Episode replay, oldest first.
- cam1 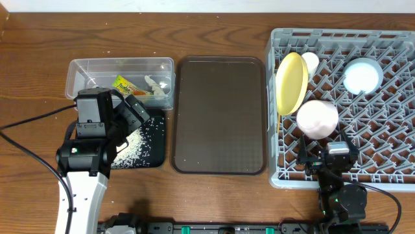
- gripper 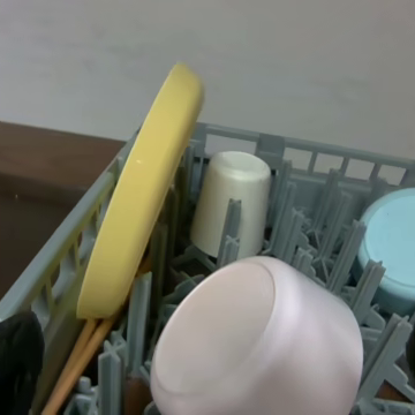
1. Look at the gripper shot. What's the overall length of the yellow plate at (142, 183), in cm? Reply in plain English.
The estimate for the length of the yellow plate at (142, 183) is 14.9 centimeters.
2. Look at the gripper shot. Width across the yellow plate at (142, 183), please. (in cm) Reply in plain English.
To grasp the yellow plate at (142, 183), the gripper must open about 2.4 centimeters.
